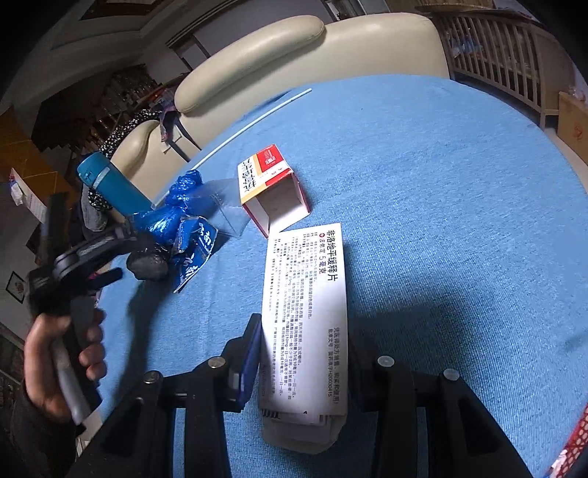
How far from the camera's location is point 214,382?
0.06 meters

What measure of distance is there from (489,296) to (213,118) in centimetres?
78.5

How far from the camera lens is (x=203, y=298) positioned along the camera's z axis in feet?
0.65

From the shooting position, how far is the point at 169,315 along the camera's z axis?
212mm

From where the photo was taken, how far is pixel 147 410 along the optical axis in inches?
1.81

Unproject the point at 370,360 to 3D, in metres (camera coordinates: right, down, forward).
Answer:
(0.028, 0.038, 0.076)

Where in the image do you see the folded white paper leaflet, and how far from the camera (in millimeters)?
(307,320), 100 millimeters

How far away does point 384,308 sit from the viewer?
0.397ft

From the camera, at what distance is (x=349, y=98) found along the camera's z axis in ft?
1.10

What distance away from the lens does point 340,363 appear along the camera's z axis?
0.09m

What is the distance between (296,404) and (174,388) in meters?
0.05

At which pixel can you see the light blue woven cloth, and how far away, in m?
[441,220], 0.131 m

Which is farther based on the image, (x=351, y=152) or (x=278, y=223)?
(x=351, y=152)

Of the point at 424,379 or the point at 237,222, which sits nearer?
the point at 424,379

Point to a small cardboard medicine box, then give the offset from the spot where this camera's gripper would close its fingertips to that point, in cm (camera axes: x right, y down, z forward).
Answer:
[273,187], offset (-2.0, -9.4, 4.8)

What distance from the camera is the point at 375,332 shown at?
11.6 centimetres

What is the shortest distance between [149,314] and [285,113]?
1.543 feet

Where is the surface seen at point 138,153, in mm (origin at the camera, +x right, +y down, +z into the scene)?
(-610, -405, 642)

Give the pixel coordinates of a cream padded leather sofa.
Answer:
[250, 48]

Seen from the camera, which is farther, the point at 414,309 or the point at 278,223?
the point at 278,223

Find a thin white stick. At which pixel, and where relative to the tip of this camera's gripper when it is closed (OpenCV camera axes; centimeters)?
(251, 123), offset (-11.8, -38.1, 36.4)

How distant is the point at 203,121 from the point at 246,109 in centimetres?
15.1
